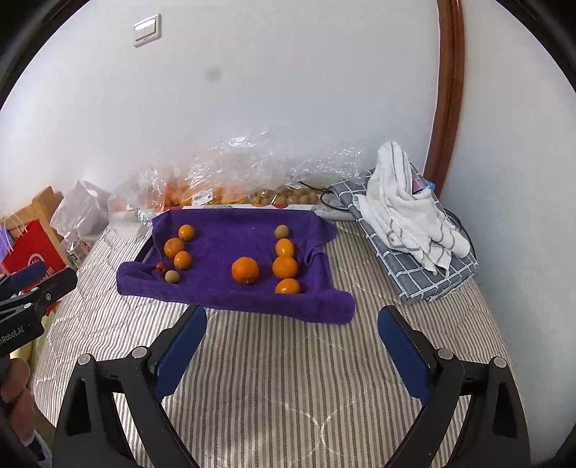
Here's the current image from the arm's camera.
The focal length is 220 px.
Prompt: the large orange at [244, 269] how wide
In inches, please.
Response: approximately 1.6 in

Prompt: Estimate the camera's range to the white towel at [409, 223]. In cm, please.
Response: approximately 33.7 cm

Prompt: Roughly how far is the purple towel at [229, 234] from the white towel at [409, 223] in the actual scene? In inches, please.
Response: approximately 13.2 in

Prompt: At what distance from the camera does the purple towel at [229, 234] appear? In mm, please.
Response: approximately 426 mm

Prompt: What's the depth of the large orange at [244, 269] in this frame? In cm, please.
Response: approximately 31.9 cm

